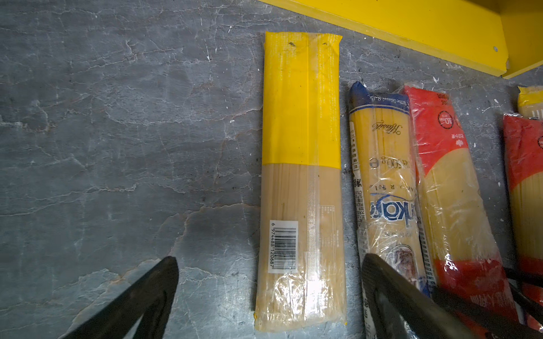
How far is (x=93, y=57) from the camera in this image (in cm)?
17.3

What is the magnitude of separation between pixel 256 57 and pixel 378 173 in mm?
175

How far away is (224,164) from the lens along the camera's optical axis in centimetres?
18.4

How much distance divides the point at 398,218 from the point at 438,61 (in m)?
0.259

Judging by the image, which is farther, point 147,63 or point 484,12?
point 484,12

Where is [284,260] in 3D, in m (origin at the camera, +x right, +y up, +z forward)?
(0.010, -0.076, 0.155)

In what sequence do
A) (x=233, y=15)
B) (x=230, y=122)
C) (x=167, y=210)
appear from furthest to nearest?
(x=233, y=15)
(x=230, y=122)
(x=167, y=210)

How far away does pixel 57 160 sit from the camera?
0.153 meters

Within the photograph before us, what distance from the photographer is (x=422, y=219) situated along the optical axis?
201mm

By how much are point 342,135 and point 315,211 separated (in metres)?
0.100

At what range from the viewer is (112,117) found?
0.168 metres

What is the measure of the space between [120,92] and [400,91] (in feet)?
1.040

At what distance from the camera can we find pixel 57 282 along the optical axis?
0.140 m

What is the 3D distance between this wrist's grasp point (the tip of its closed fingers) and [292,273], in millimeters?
71

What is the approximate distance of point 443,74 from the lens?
28.7 centimetres

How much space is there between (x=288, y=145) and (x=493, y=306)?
0.809 ft

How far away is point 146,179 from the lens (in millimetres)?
166

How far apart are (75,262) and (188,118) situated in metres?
0.136

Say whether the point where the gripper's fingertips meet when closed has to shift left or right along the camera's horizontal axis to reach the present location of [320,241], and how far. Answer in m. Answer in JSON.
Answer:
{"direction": "right", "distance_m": 0.043}

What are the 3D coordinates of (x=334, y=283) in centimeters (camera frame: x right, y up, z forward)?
(5.4, -9.8, 16.2)

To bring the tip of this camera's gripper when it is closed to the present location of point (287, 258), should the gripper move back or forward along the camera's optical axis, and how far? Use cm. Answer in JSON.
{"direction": "forward", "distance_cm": 6.1}

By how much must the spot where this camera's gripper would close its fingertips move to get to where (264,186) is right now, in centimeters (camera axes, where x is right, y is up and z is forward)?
(-0.6, 2.9, 7.9)

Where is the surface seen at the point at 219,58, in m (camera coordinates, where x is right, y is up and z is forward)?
(-0.055, 0.102, 0.203)

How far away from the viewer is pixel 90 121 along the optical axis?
163 mm

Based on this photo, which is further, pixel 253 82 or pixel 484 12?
pixel 484 12

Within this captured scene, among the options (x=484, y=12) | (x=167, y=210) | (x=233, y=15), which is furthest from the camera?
(x=484, y=12)

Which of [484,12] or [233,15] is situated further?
[484,12]
